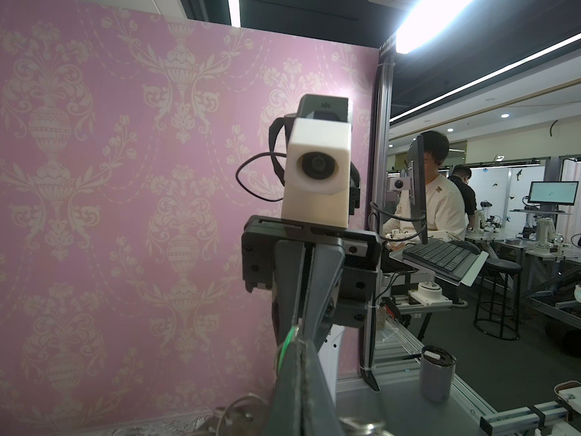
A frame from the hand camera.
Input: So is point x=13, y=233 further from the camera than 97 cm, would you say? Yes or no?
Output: no
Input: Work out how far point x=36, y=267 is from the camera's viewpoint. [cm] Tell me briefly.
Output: Maybe 61.2 cm.
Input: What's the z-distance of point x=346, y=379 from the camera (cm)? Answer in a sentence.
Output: I'd say 76.3 cm.
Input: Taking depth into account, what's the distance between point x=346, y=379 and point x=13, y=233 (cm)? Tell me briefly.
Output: Around 93.8 cm.
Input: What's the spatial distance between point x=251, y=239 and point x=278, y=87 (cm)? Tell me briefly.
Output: Just about 59.2 cm.
